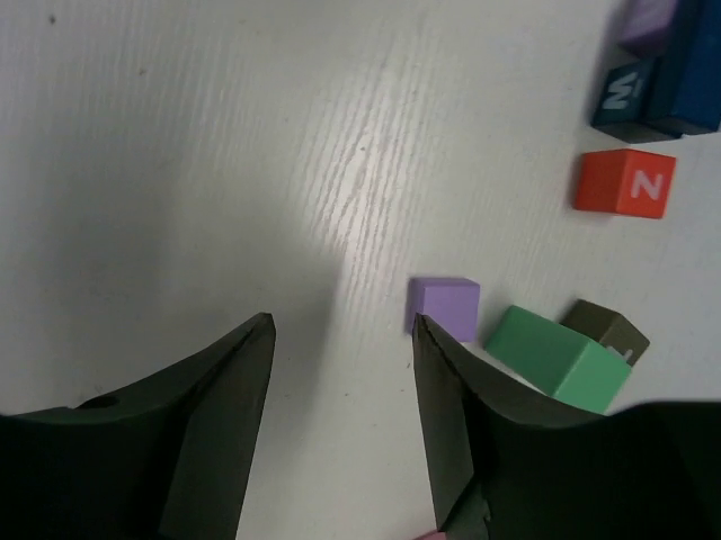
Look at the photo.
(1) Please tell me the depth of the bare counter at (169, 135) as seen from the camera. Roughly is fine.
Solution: Around 7 inches.
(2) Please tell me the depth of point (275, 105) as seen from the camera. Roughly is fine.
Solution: Around 7 inches.
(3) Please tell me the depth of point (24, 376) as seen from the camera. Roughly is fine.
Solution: Around 7 inches.
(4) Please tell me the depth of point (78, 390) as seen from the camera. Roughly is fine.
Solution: Around 8 inches.
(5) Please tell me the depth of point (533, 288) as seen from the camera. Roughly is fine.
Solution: Around 9 inches.
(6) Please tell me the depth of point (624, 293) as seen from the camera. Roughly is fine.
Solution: Around 10 inches.
